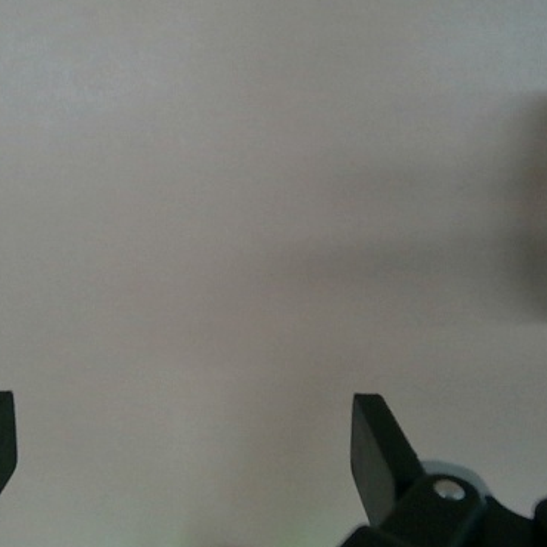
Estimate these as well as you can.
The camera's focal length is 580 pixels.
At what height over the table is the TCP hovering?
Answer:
approximately 462 mm
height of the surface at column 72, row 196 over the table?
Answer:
approximately 0 mm
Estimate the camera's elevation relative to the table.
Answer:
approximately 614 mm
